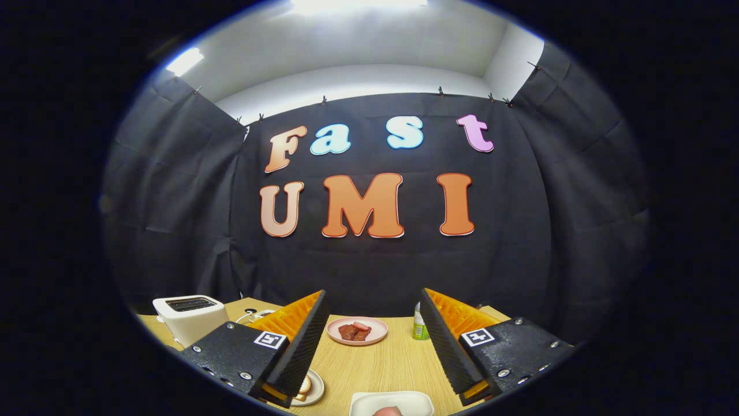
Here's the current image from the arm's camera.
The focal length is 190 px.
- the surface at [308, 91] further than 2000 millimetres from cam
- Nope
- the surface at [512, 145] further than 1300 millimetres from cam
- Nope
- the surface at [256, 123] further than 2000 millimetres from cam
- Nope
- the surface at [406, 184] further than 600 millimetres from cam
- Yep
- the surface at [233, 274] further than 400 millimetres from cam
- Yep
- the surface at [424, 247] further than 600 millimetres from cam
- Yep
